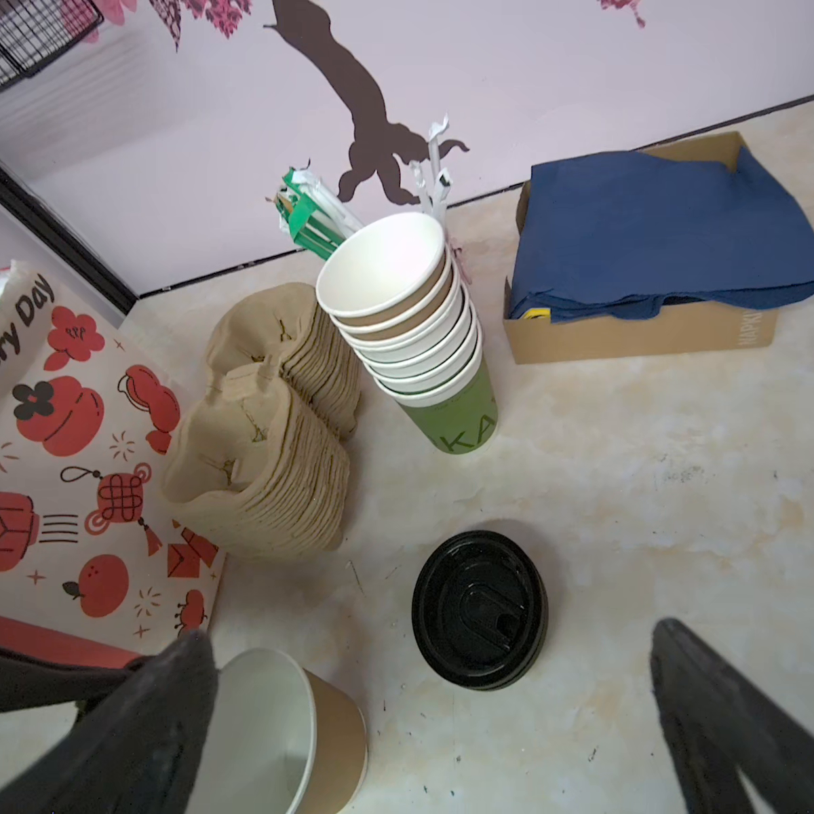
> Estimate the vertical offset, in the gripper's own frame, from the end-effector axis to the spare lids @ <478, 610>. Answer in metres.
down by 0.177
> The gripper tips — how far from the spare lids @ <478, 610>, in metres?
0.237
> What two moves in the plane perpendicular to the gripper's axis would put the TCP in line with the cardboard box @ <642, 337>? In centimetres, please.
right by 17.1, then down by 4.3
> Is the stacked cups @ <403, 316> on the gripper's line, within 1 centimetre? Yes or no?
No
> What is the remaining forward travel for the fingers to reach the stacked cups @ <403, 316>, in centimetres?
19.6
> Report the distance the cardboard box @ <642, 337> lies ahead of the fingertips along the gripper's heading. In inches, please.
11.7
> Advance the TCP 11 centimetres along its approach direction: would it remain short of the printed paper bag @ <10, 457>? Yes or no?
Yes
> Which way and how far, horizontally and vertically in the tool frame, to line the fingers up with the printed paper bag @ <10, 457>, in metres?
left by 0.278, then down by 0.081
